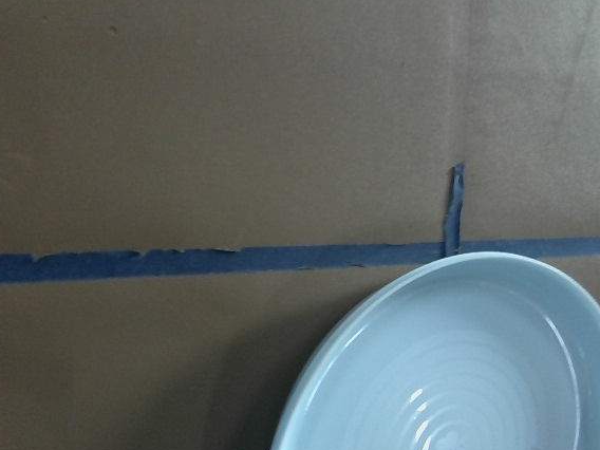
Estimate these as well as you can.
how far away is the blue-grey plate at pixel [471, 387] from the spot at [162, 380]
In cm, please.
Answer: 13.1 cm
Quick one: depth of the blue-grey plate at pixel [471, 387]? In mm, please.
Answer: 215 mm
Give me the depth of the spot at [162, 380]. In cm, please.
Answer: 17.8 cm
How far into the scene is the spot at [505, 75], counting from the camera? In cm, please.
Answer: 22.3 cm
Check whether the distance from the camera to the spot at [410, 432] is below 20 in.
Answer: Yep
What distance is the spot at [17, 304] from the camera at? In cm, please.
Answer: 16.2 cm
